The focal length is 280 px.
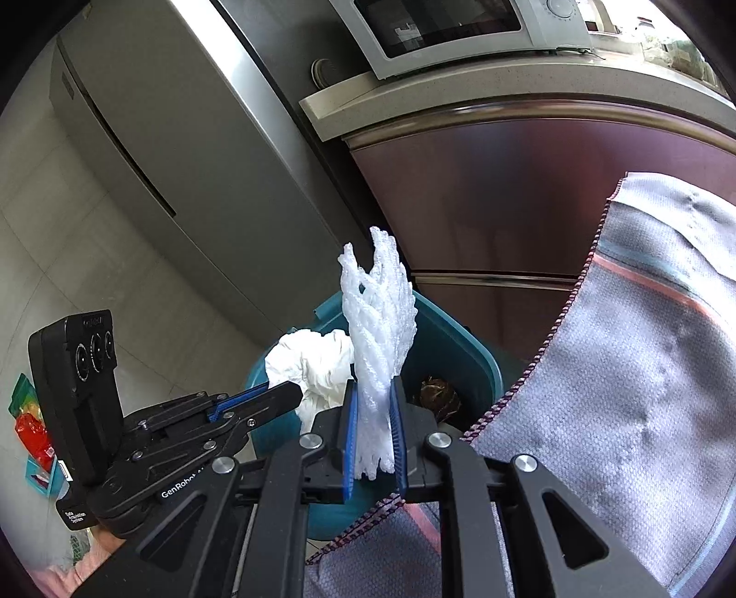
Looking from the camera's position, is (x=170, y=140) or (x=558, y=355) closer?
(x=558, y=355)

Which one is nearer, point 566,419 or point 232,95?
point 566,419

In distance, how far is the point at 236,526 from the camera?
5.0 centimetres

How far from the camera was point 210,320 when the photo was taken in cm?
120.2

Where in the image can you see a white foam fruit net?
(379, 322)

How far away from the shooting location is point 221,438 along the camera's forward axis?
0.118 metres

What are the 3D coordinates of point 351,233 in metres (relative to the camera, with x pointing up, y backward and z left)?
(0.160, -0.521, 0.035)

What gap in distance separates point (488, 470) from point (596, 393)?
0.061 meters

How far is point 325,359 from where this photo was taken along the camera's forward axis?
0.173 meters

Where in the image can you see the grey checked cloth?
[644,368]

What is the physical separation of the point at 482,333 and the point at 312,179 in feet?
1.778

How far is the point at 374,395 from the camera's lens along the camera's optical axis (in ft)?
0.369

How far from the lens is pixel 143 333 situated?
924 millimetres

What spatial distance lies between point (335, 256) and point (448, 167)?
0.861ft

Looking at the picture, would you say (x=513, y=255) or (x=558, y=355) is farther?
(x=513, y=255)

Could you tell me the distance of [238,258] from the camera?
0.687m

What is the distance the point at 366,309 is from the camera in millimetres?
109

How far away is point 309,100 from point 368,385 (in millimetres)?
455

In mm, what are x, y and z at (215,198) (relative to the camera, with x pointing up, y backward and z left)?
(255, -496, 328)
